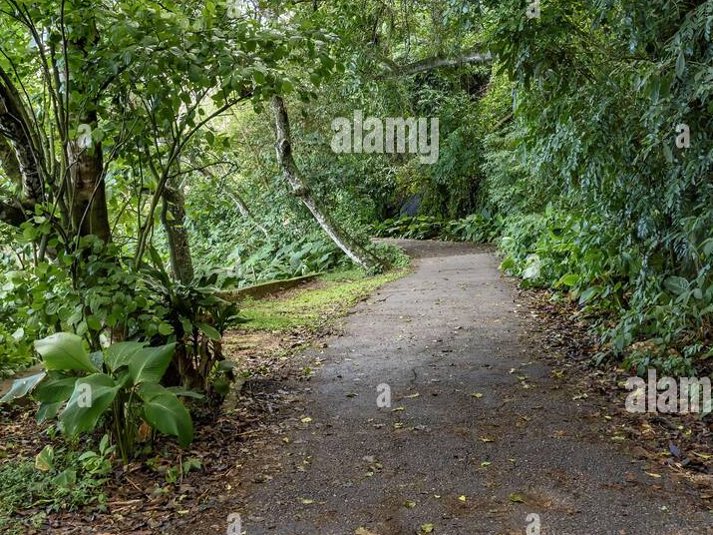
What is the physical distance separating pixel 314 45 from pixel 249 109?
11.5 metres

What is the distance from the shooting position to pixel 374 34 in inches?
414

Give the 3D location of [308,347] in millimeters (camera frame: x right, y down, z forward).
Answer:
(-501, 829, 7296)

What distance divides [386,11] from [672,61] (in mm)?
6041

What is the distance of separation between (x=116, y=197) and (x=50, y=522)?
242 cm

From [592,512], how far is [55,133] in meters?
4.05

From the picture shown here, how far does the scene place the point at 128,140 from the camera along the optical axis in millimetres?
4360

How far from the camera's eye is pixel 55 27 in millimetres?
3999

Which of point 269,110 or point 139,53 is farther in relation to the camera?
point 269,110

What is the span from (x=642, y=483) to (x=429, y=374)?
2382 millimetres

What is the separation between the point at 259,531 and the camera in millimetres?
3537

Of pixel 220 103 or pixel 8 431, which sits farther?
pixel 8 431

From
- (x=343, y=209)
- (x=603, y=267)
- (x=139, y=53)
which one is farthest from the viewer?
(x=343, y=209)

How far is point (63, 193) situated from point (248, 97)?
1403mm

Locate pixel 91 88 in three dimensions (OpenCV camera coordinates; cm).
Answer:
(-161, -109, 400)

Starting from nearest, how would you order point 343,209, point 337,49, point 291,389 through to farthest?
point 337,49
point 291,389
point 343,209

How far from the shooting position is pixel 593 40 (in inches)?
240

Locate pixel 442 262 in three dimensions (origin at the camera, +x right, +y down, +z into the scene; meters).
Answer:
(1.93, -0.16, 14.91)

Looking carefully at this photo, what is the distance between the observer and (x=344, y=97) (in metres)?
12.8

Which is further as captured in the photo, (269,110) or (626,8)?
(269,110)

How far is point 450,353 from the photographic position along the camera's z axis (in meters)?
6.67

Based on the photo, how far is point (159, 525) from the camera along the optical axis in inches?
144

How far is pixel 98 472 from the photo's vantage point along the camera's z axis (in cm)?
410
